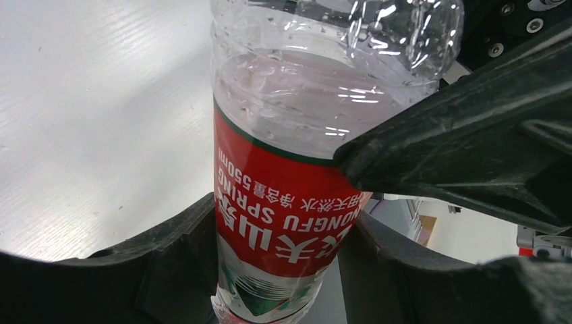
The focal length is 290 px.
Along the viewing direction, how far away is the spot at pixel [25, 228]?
Looks like 257 millimeters.
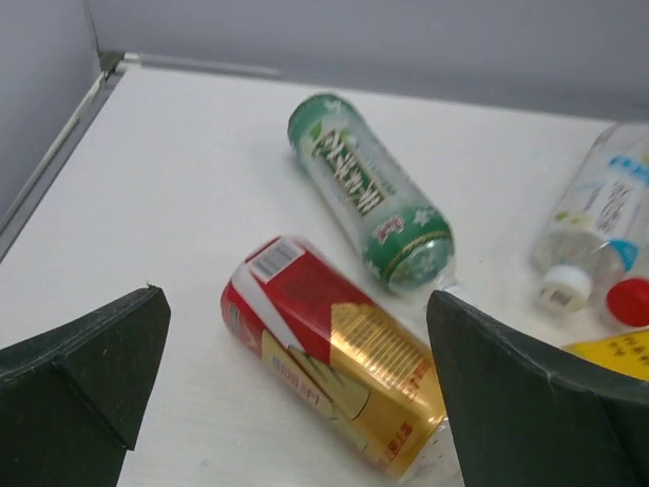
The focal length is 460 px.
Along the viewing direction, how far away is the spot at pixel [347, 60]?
Looks like 537 millimeters.
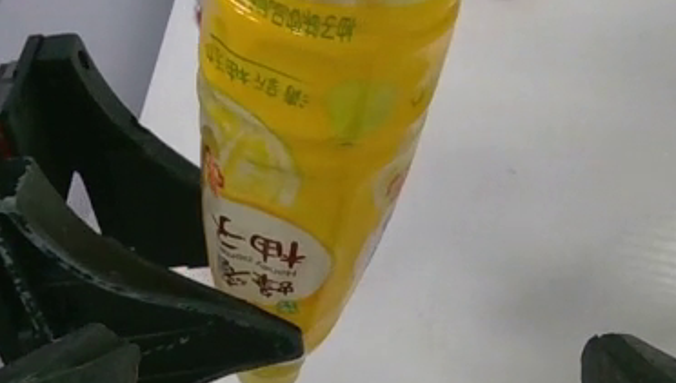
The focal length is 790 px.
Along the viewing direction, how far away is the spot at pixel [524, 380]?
Looks like 409 millimeters.
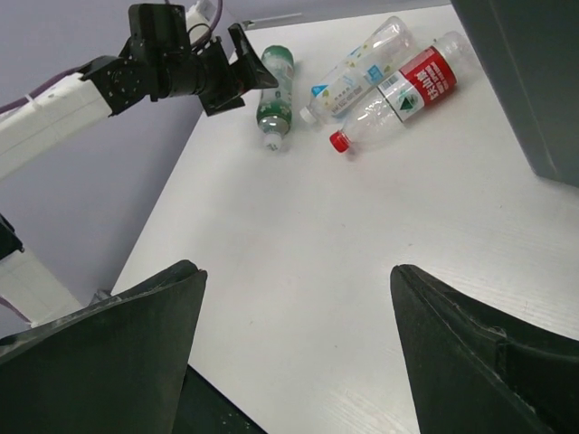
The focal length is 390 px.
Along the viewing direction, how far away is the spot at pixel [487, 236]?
Looks like 449 millimeters.
